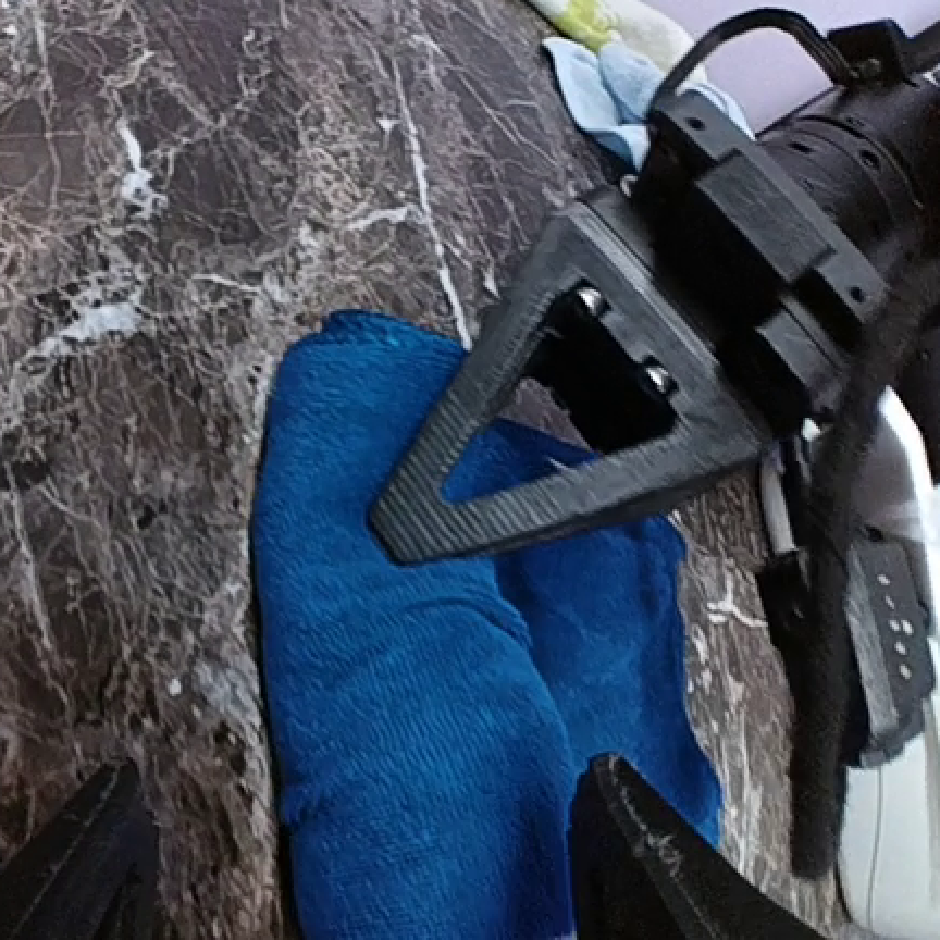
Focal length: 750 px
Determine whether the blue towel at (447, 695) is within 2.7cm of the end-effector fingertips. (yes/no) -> no
